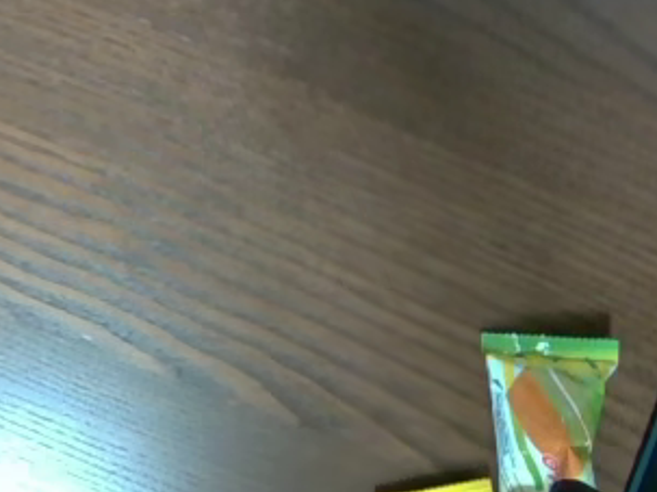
Q1. Can you tell how far the surface at (523, 206) is from the camera in mm? Reply in plain English.
A1. The depth is 342 millimetres.

Q2. Let me know the depth of the surface at (330, 200). (in mm) Reply in plain English.
A2. 324 millimetres from the camera.

Q3. How far from the camera would you say the surface at (304, 81) is in mm? Reply in plain English.
A3. Roughly 322 millimetres.

Q4. how far between the surface at (517, 352) and the surface at (523, 206)
(in mm) Reply in plain English.
A4. Looks like 66 millimetres.

Q5. Estimate how far the surface at (304, 81) lies from the surface at (330, 200) in the physical scene. (in mm) Reply in plain English.
A5. That's roughly 55 millimetres.

Q6. Kindly provide the distance between the surface at (148, 451) and the surface at (155, 92). (in mm) Reply in plain English.
A6. I'd say 163 millimetres.

